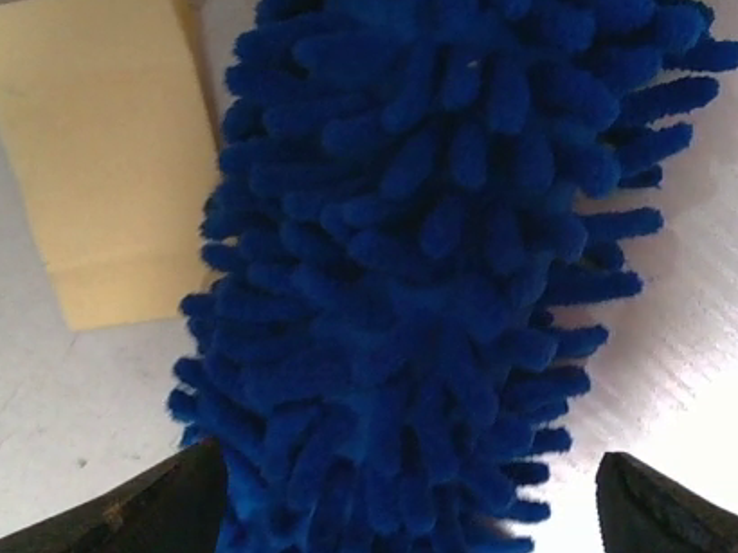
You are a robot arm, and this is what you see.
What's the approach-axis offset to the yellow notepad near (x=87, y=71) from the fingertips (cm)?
Around 7.3 centimetres

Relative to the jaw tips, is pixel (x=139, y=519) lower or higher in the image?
Lower

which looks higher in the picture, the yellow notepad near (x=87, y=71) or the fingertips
The yellow notepad near (x=87, y=71)

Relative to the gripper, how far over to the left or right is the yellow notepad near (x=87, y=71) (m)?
Left: 0.074 metres

